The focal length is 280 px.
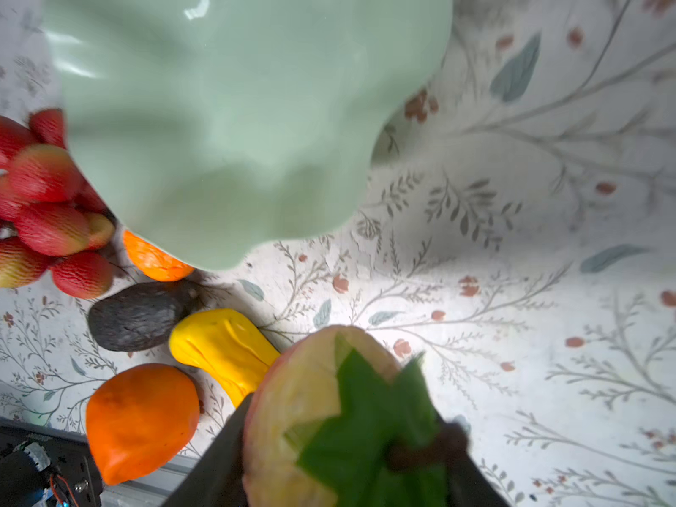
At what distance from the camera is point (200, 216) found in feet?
0.568

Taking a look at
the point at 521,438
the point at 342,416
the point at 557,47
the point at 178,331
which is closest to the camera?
the point at 342,416

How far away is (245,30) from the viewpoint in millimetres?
188

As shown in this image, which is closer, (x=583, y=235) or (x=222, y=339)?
(x=583, y=235)

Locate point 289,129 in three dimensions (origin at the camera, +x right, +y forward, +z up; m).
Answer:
(-0.033, 0.190, 0.078)

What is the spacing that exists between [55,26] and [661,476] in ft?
1.351

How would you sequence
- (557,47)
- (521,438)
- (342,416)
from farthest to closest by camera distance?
(521,438)
(557,47)
(342,416)

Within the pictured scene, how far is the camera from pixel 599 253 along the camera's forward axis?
14.7 cm

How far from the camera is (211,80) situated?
0.202 m

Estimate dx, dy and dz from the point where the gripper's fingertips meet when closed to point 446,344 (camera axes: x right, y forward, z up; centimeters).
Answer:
(6.9, 8.4, -0.5)

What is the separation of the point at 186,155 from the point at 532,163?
0.220 meters

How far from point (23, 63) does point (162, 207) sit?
0.263 meters

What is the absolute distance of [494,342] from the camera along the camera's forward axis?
170mm

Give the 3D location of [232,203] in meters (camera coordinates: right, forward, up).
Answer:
(-0.069, 0.184, 0.030)

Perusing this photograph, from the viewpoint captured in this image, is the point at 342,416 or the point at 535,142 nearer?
the point at 342,416

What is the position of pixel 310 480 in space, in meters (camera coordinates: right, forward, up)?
(-0.006, 0.062, -0.045)

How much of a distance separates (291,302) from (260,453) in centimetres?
14.6

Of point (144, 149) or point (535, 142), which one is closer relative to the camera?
point (535, 142)

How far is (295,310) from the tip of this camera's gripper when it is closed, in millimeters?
122

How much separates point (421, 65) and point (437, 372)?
0.162 metres

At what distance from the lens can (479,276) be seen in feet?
0.551

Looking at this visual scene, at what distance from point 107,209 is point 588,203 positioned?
1.191 feet

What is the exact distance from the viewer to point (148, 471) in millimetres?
209

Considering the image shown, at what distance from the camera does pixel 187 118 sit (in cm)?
20.7

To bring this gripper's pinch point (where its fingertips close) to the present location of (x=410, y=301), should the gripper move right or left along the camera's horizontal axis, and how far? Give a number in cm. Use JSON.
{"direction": "right", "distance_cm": 4.7}

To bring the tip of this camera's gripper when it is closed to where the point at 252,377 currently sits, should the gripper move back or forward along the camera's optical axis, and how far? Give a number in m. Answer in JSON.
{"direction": "forward", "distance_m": 0.093}

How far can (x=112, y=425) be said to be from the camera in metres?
0.196
